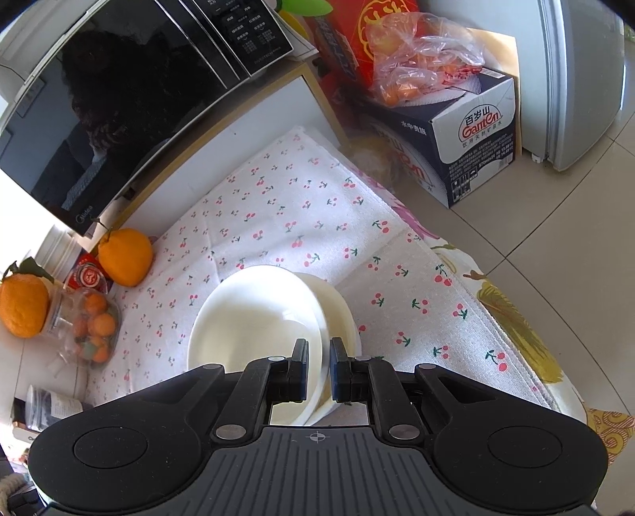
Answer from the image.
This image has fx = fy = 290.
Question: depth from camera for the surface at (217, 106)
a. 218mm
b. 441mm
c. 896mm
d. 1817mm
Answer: b

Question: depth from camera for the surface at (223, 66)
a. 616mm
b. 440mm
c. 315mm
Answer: c

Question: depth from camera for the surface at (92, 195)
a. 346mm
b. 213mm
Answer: a

